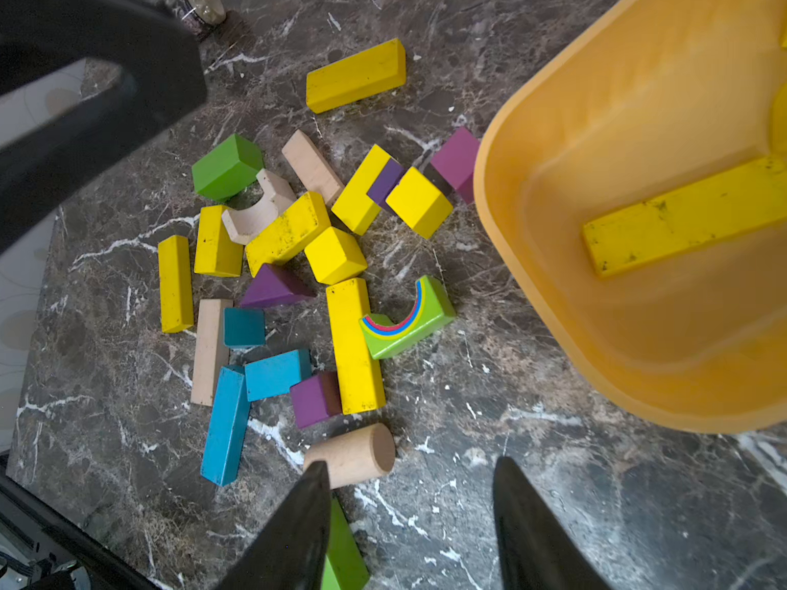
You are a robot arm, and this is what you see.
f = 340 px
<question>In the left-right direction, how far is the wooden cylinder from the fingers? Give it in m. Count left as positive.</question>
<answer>+0.038</answer>
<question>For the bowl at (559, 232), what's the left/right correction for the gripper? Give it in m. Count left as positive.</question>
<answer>-0.091</answer>
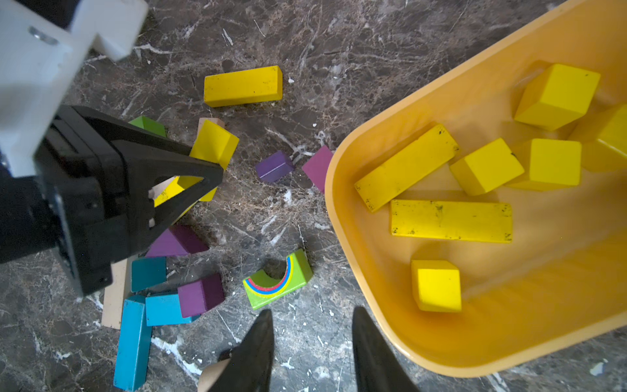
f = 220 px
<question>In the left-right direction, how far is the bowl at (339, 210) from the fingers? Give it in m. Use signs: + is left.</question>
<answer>-0.019</answer>
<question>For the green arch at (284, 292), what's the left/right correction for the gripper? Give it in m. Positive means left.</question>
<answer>+0.026</answer>
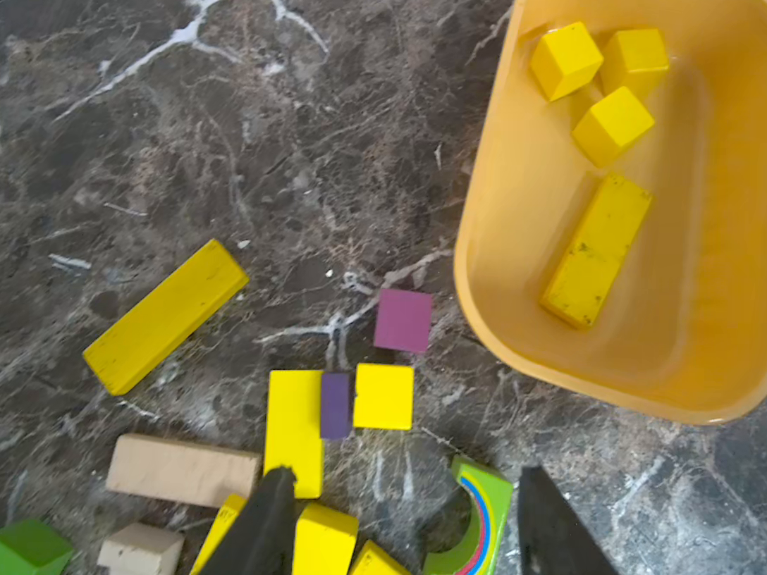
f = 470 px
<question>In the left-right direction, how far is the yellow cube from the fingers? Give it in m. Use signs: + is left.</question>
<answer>+0.039</answer>
